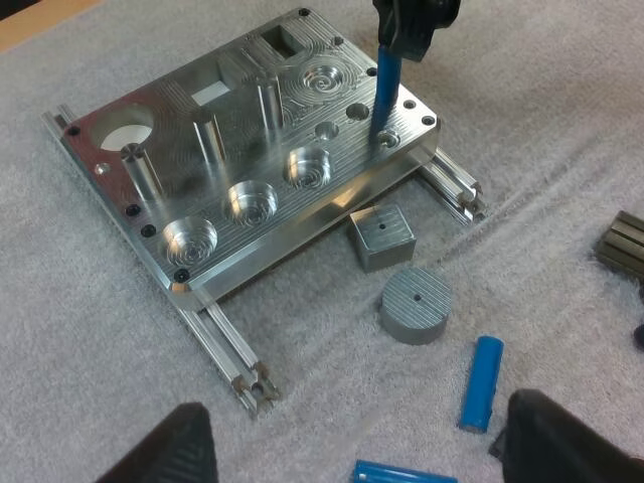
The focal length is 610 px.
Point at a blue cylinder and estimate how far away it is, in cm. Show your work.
Position in the image: (484, 374)
Endpoints: (472, 432), (493, 337)
Size in pixels = sqrt((493 - 472)^2 + (432 - 337)^2) = 97 px
True size ≈ 6.6 cm
Distance from the camera = focal length * true size / size in pixels = 610 * 6.6 / 97 = 41.5 cm
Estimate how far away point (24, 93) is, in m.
0.578
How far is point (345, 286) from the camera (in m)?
0.469
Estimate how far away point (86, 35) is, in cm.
61.7
